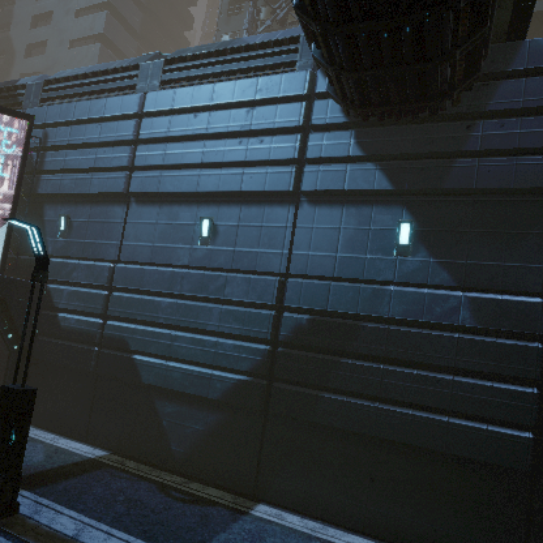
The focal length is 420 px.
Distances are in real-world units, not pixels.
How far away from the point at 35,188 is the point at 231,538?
14.0 m

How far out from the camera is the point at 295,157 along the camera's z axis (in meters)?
12.0

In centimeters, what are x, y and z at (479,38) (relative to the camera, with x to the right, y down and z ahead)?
(399, -445, 881)

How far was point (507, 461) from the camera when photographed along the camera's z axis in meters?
8.69

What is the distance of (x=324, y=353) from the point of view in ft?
35.1

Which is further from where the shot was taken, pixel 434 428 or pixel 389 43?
pixel 434 428

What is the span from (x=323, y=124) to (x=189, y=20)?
46073mm

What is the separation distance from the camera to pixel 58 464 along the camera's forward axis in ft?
34.7

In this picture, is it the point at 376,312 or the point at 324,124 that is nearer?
the point at 376,312

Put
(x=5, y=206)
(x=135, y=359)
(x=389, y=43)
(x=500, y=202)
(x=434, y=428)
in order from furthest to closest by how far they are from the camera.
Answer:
1. (x=5, y=206)
2. (x=135, y=359)
3. (x=500, y=202)
4. (x=434, y=428)
5. (x=389, y=43)

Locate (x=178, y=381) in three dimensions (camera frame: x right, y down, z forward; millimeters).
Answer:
(-2741, 3240, 11773)

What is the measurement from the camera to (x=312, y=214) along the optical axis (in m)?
11.7

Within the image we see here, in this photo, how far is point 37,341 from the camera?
14.1 m

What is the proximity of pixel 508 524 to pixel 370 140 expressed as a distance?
30.7ft

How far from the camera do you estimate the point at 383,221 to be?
1094 cm

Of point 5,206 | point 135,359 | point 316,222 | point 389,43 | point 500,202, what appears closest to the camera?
point 389,43

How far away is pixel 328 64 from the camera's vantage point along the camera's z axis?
9.71 metres

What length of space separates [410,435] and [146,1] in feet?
155

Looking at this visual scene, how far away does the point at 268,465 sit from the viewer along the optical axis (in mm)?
10556

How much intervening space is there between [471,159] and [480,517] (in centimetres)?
796

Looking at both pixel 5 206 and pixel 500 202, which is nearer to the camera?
pixel 500 202

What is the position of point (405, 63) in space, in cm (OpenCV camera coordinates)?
(269, -420, 915)

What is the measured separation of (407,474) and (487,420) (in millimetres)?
2117
